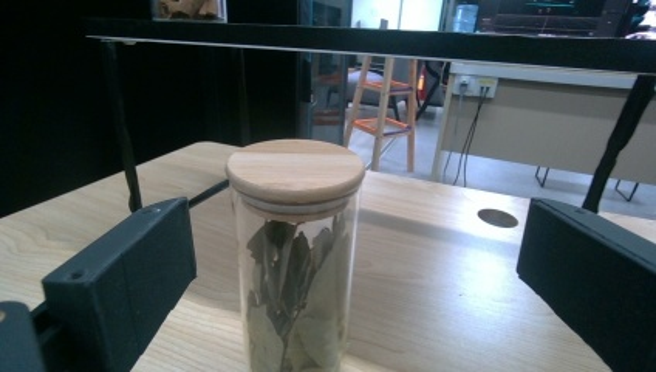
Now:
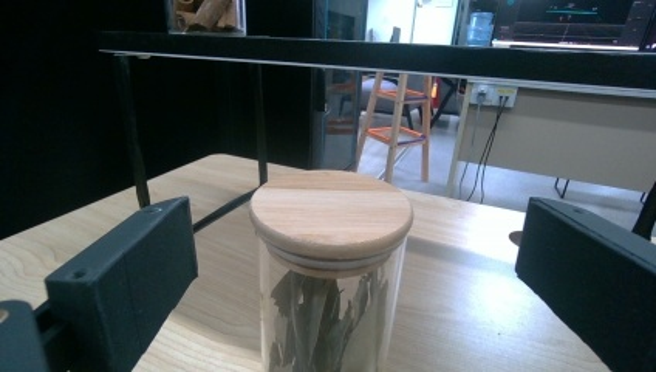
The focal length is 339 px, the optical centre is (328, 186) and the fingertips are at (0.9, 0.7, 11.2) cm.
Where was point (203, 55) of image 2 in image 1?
[185, 40]
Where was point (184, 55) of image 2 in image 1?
[168, 40]
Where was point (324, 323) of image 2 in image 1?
[291, 265]
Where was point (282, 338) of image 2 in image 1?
[257, 282]
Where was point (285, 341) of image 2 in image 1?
[260, 284]
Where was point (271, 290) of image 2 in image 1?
[247, 242]
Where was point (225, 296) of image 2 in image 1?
[209, 268]
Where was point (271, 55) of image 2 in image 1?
[251, 41]
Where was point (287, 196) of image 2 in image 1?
[258, 157]
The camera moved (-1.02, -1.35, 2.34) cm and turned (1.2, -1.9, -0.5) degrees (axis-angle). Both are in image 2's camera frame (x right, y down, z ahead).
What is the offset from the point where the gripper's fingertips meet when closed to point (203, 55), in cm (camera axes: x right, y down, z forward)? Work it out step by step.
Match in image 1: (185, 40)
Lens distortion: small
With the camera's turn undone = (185, 40) rotated by (-1.2, 1.9, 0.5) degrees = (200, 49)
Shift in y = 49 - 55 = -6 px, too small to triangulate
Estimated depth: about 23.5 cm
Right of the camera = (x - centre x) * depth / focal length = (203 - 328) * 23.5 / 339 = -8.7 cm
Down from the camera = (y - centre y) * depth / focal length = (55 - 186) * 23.5 / 339 = -9.1 cm
From the fingertips = (right, down, depth) - fingertips = (-8.7, -9.1, 23.5) - (0.9, 0.7, 11.2) = (-9.6, -9.8, 12.3) cm
Between the fingers? no
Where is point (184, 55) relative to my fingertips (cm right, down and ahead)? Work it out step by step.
Match in image 1: (168, 40)
Lens distortion: small
With the camera's turn undone = (168, 40) rotated by (-1.2, 1.9, 0.5) degrees = (184, 49)
Shift in y = 49 - 55 = -6 px, too small to triangulate
Estimated depth: about 24.4 cm
Right of the camera: about -10.4 cm
Down from the camera: about -9.6 cm
From the fingertips = (right, down, depth) - fingertips = (-10.4, -9.6, 24.4) - (0.9, 0.7, 11.2) = (-11.3, -10.3, 13.2) cm
Between the fingers? no
